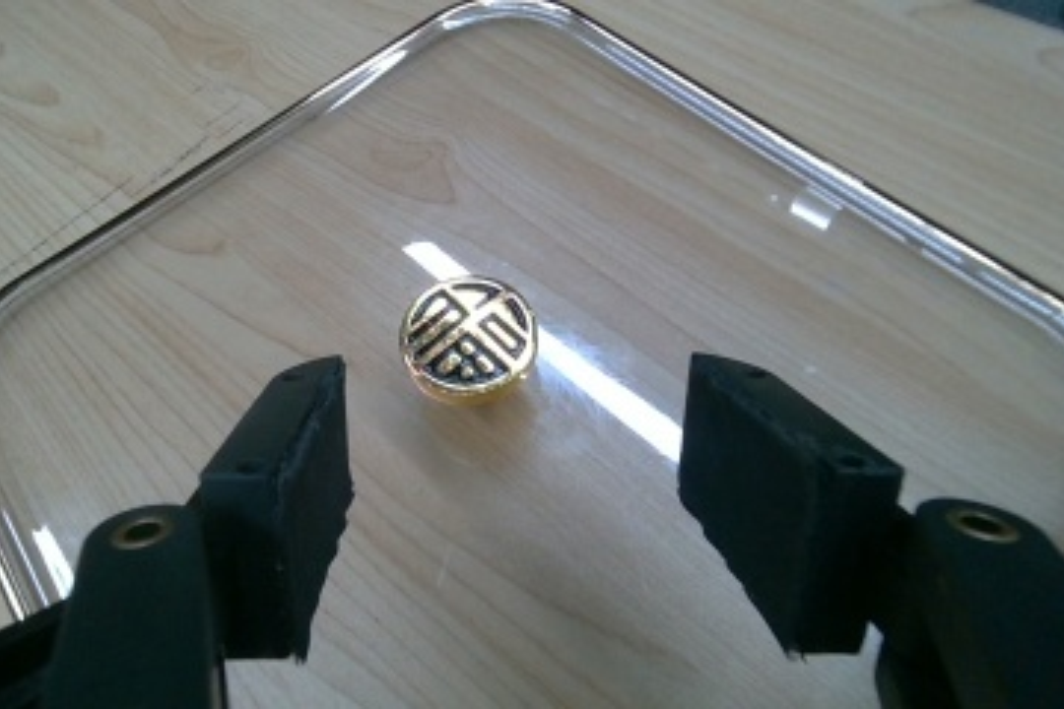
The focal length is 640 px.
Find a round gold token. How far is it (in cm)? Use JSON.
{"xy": [471, 338], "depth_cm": 15.1}
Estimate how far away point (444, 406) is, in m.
0.175
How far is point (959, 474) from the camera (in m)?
0.153
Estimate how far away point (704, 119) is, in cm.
21.5
